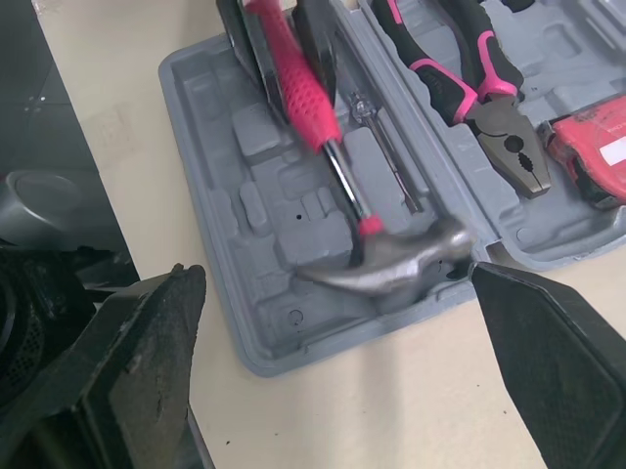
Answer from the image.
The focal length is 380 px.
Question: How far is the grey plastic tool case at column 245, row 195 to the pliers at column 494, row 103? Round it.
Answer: 14 centimeters.

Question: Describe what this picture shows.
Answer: A pink-handled claw hammer is over a grey plastic tool case on a pale surface, with pliers and other tools nearby and dark gripper fingers at the edges.

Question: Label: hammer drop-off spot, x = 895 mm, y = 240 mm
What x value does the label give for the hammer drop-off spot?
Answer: The label gives an x value of 895 mm.

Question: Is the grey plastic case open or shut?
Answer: It is open.

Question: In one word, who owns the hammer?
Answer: Unknown.

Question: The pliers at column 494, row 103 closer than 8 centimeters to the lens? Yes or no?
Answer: No.

